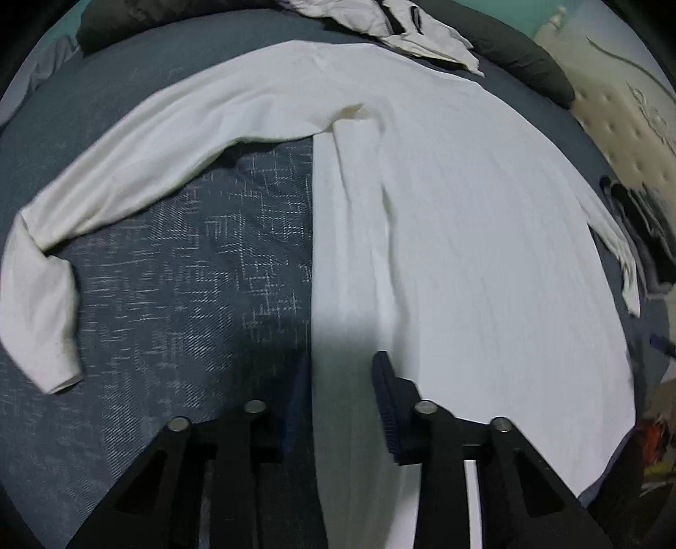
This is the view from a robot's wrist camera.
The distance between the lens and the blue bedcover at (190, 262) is 12 centimeters.
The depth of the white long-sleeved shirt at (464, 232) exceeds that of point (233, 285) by 5 centimeters.
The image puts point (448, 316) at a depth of 15 centimeters.
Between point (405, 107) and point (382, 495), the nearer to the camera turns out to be point (382, 495).
